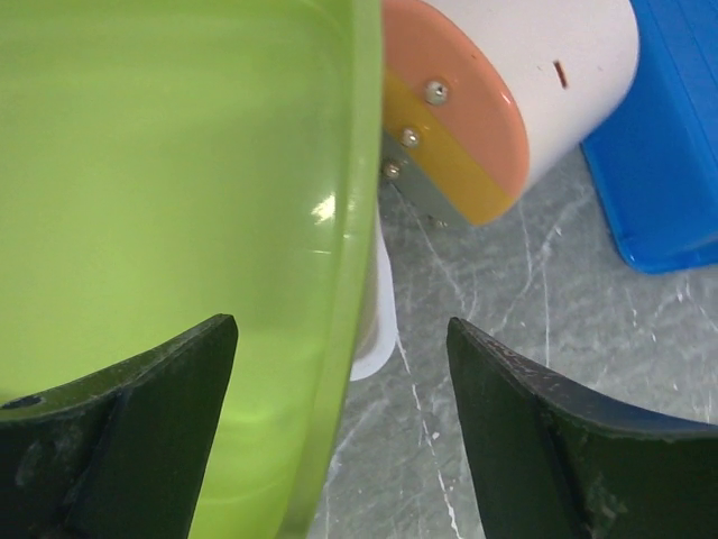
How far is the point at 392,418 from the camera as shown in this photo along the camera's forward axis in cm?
50.5

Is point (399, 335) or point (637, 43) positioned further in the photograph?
point (399, 335)

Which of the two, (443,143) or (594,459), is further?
(443,143)

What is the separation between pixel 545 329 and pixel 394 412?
0.222 metres

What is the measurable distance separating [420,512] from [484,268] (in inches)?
11.72

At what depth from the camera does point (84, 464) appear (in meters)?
0.076

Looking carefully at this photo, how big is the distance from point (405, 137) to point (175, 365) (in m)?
0.373

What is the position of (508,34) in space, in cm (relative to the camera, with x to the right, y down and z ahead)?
(11.6, -18.2, 33.3)

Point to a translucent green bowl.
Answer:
[169,170]

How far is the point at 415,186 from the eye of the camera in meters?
0.510

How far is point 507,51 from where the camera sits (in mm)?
330

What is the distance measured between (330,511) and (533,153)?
0.413 m

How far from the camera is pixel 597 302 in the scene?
577 millimetres

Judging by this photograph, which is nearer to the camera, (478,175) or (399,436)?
(478,175)

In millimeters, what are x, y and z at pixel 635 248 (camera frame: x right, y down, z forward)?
(366, -31, 573)

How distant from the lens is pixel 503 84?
327 mm

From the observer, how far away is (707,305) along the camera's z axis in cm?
60.3

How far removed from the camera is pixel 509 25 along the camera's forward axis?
1.102 feet
